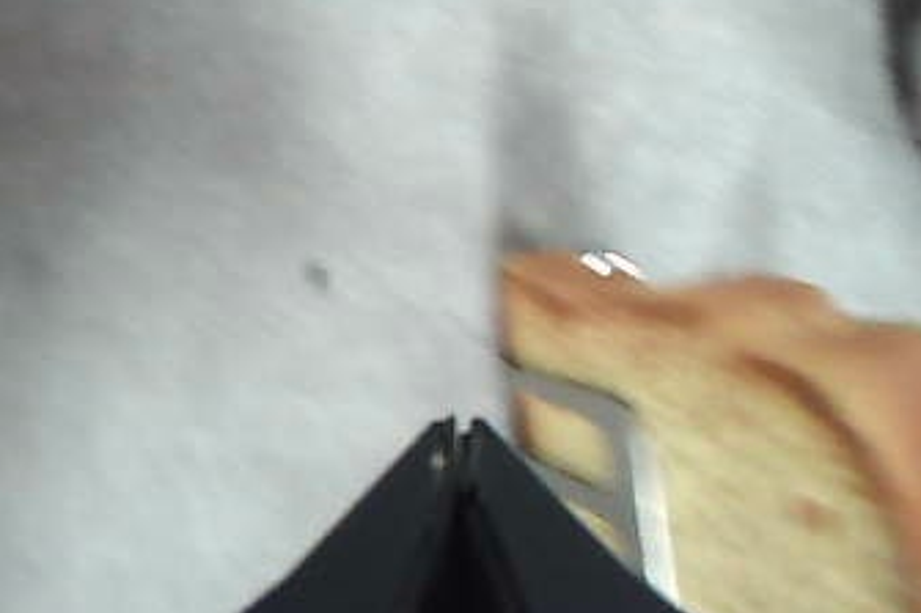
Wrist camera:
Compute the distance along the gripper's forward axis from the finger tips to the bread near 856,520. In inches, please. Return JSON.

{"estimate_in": 0.9}

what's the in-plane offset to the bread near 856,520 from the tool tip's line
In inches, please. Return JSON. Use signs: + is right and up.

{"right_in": 1.9, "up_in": -0.7}

